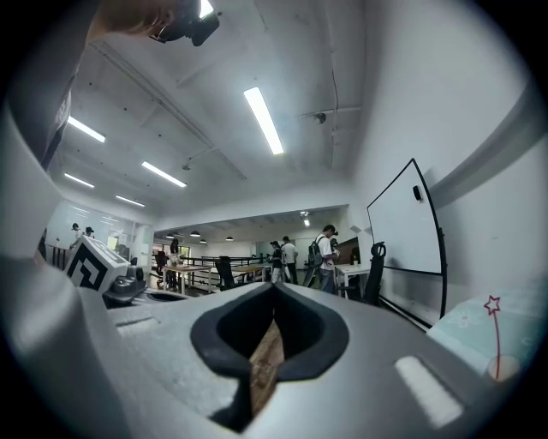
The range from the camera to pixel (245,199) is 3.8 m.
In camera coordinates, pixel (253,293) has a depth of 0.1 m.
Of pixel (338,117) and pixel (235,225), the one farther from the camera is pixel (235,225).
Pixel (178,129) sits 2.2 m from the camera.
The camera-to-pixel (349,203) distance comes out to 2.8 m.
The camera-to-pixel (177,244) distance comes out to 3.3 m.
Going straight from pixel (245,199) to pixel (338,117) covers 3.1 m.
